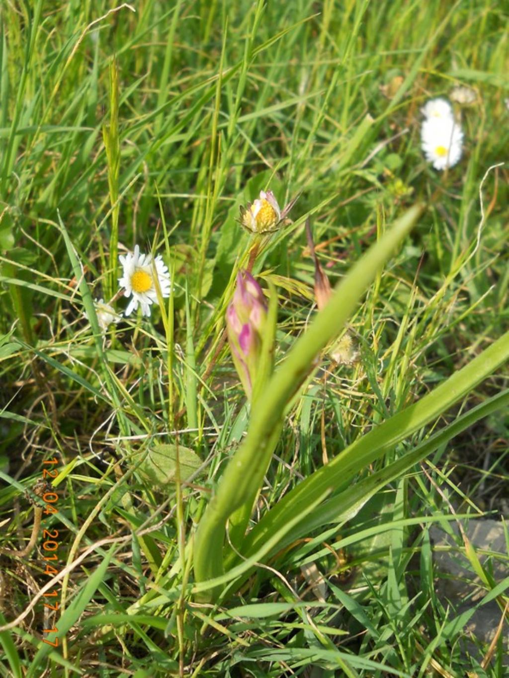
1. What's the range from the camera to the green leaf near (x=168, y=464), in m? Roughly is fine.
About 0.34 m.
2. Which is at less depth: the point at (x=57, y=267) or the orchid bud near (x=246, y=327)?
The orchid bud near (x=246, y=327).
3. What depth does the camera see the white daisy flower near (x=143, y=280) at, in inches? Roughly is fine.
About 15 in.
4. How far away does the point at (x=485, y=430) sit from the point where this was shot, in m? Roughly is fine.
About 0.44 m.
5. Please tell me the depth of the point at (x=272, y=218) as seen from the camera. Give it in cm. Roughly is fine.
About 34 cm.
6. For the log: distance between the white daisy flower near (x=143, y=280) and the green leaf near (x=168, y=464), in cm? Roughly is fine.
About 7 cm.
